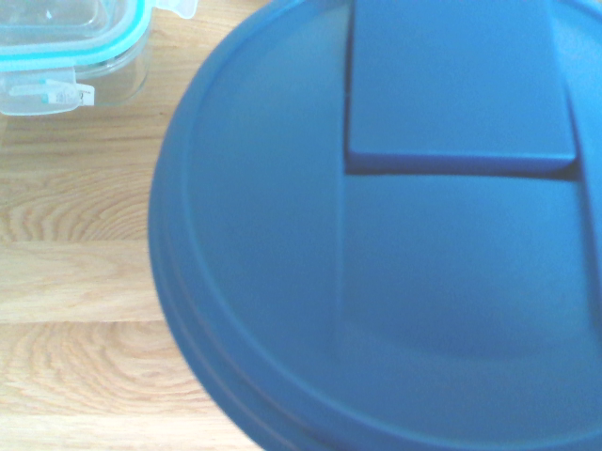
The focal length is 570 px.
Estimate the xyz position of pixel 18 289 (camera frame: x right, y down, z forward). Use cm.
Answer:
(-16.4, 4.0, 33.3)

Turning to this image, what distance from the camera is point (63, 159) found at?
37.2cm

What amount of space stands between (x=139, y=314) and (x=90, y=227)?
66 mm

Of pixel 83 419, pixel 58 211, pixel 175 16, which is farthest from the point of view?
pixel 175 16

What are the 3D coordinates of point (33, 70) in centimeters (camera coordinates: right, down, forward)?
(-14.9, -8.3, 32.0)

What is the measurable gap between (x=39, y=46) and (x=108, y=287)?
139mm

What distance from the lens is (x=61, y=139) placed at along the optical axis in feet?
1.240

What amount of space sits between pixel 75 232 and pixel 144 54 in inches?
5.01

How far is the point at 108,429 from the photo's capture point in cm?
30.1

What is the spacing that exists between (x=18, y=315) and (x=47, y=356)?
1.23 inches

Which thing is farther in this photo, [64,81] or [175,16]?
[175,16]

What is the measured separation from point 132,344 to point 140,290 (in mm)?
31

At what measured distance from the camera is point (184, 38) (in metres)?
0.416

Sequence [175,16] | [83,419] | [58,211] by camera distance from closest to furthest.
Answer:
1. [83,419]
2. [58,211]
3. [175,16]

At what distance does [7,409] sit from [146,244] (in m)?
0.113

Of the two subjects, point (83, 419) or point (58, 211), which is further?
point (58, 211)

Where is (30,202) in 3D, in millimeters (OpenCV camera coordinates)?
(-169, -11, 358)

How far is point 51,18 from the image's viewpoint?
13.10 inches

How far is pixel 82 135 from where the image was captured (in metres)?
0.379

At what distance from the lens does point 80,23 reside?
0.333m

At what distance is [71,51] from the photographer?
12.66 inches

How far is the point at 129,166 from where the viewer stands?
36.9cm

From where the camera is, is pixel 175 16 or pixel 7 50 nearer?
pixel 7 50
